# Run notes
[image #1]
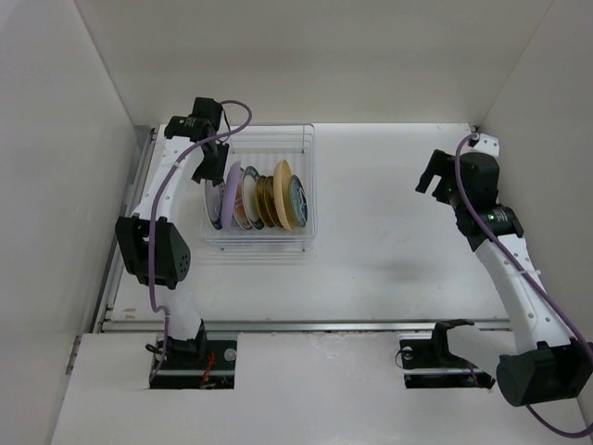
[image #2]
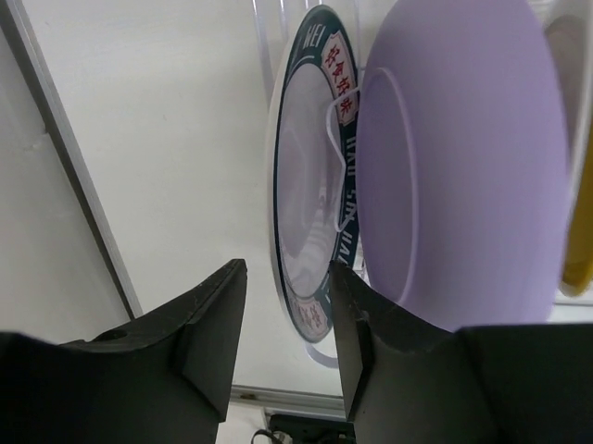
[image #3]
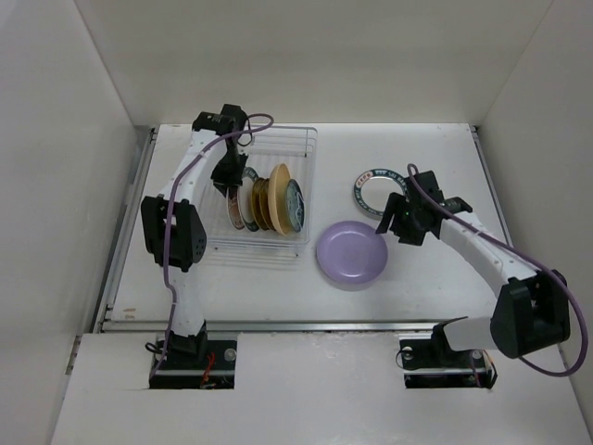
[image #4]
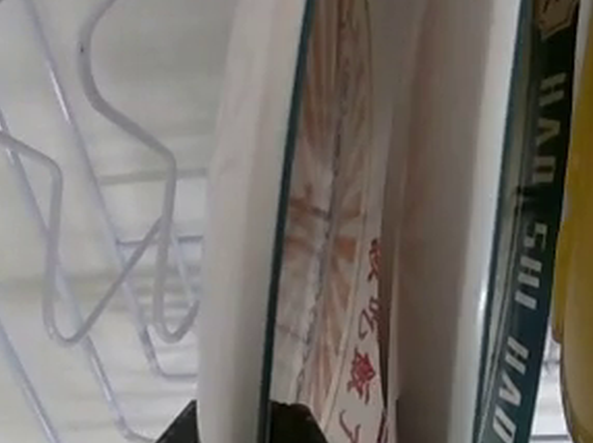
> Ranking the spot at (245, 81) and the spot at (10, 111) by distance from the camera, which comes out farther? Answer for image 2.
The spot at (10, 111)
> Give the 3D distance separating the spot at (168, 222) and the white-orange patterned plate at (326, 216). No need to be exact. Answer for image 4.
13 cm
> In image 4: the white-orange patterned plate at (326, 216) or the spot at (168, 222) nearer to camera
The white-orange patterned plate at (326, 216)
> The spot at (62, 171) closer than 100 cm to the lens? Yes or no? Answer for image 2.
Yes
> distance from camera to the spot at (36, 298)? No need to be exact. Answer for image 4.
31 cm
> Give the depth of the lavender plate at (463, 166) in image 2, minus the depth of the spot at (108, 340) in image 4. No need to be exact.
-21 cm
